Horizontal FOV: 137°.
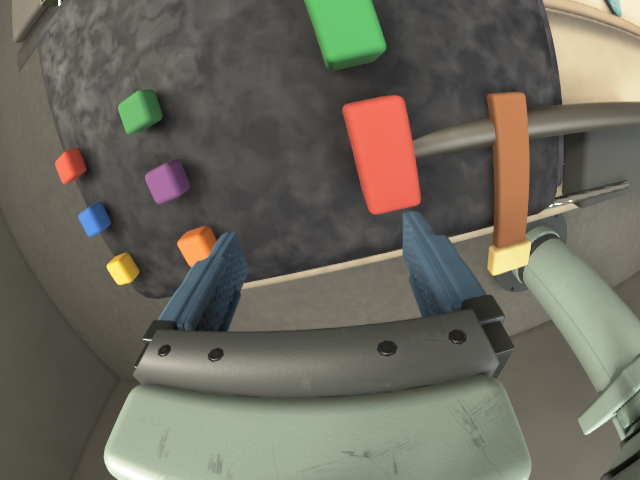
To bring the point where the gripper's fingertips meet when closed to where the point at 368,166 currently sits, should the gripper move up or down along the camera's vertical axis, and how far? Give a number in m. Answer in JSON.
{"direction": "up", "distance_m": 0.074}

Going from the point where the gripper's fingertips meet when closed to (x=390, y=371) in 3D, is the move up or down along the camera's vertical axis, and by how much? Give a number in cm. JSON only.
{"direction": "down", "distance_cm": 2.7}

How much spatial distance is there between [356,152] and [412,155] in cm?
5.7

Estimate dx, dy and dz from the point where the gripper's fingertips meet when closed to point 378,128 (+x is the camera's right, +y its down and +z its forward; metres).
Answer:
(0.055, -0.108, 0.082)

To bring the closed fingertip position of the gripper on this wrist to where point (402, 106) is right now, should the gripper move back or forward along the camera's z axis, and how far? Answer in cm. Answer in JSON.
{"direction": "forward", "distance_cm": 7.0}

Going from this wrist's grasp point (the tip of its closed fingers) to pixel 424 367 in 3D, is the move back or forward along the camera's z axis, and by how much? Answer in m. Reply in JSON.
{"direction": "back", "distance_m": 0.103}

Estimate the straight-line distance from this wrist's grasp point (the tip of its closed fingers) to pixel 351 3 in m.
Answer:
0.220

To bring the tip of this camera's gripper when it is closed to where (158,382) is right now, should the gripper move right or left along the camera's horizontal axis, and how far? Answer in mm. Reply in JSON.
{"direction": "left", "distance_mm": 43}

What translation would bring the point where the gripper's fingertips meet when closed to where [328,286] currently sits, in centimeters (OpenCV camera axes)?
(3.7, 20.4, 101.6)

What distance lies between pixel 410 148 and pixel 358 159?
0.176 feet

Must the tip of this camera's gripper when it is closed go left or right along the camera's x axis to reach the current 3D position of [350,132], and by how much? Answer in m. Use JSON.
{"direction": "right", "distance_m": 0.029}

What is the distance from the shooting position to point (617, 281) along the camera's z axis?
1.145 metres

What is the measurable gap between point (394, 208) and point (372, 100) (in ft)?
0.375

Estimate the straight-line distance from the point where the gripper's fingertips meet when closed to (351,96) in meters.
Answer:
0.225

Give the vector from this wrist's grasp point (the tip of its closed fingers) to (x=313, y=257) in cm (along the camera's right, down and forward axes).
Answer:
(-1.0, 2.5, 25.4)

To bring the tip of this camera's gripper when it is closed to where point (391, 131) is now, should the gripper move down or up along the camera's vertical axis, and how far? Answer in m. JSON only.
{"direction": "up", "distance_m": 0.106}

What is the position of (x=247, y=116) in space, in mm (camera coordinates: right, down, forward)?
(-92, -156, 305)

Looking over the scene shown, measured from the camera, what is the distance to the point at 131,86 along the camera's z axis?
0.275 meters

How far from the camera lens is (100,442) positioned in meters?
1.241

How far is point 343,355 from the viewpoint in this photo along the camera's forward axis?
0.058 metres
